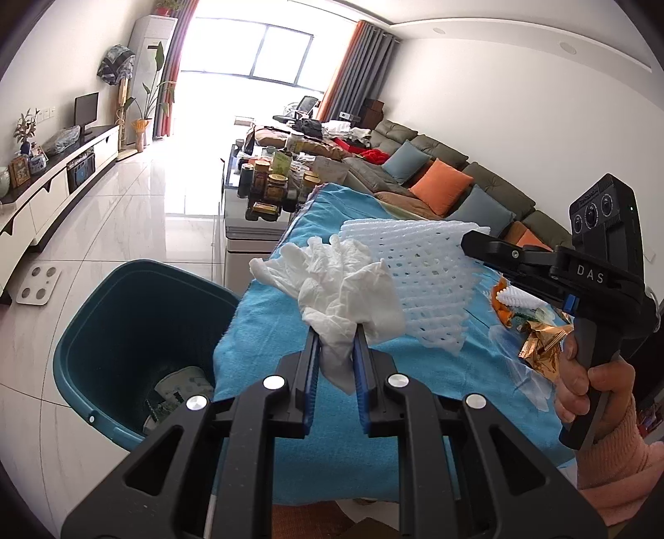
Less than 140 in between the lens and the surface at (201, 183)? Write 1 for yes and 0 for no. 1
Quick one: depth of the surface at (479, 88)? About 175.7 cm.
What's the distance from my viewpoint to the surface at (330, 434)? About 13.8 cm.
